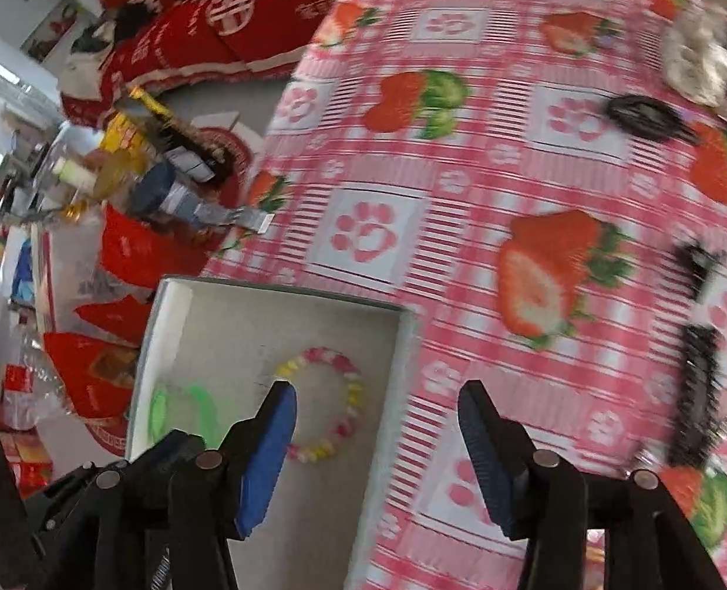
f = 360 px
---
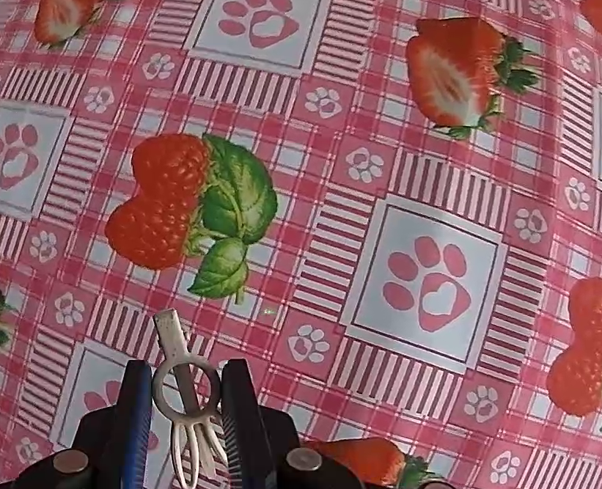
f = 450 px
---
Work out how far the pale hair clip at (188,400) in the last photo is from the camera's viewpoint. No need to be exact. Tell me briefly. Estimated at 114mm.
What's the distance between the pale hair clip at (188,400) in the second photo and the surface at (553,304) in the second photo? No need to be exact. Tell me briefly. My estimate is 200mm.
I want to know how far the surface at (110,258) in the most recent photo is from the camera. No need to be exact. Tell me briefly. The depth is 227mm.
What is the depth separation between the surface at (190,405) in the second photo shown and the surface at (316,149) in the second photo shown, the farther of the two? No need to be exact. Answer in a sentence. The surface at (316,149) in the second photo shown is 120mm farther back.
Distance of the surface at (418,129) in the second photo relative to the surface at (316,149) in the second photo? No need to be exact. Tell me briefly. Roughly 58mm.
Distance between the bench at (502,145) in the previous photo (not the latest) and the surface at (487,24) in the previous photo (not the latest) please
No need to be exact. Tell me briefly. Roughly 165mm in a straight line.
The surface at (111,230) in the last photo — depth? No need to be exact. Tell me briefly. It's about 229mm away.
